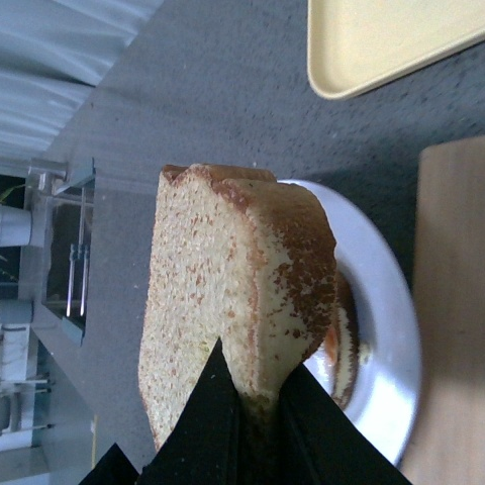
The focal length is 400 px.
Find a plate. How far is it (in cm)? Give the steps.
Position in the image: (386, 323)
Opposite edges: (331, 189), (404, 449)
Apparent size = √((404 - 331)² + (449 - 189)²) = 270 px
Actual size ≈ 13.1 cm
Distance from the camera = focal length × actual size / apparent size = 400 × 13.1 / 270 = 19.4 cm
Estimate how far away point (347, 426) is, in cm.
6.6
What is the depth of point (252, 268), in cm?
7.6
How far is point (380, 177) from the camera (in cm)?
23.1
